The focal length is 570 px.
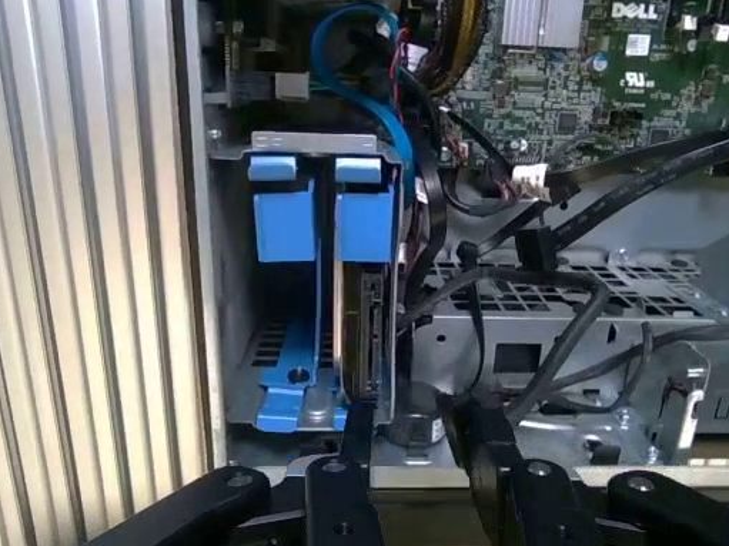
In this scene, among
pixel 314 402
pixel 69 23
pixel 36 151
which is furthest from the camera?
pixel 36 151

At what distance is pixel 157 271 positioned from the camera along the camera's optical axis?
0.379 m

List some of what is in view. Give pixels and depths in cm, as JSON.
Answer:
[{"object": "disk", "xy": [365, 330], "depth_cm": 23.0}]

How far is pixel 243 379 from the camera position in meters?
0.265

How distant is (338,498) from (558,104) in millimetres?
288

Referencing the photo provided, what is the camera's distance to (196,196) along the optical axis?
192 millimetres

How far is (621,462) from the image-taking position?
0.252 m

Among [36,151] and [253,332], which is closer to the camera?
[253,332]

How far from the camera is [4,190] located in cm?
35.8

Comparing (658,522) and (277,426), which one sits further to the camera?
(277,426)

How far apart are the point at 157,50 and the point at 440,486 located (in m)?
0.286

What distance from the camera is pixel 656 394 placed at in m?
0.266

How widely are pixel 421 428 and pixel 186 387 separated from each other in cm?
21.7

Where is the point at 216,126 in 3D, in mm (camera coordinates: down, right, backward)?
(-54, -54, -207)

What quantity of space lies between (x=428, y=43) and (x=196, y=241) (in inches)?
6.53

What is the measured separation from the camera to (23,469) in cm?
43.1

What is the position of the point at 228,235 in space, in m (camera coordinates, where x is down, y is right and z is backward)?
(-0.016, -0.056, -0.237)

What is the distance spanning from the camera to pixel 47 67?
1.098 ft
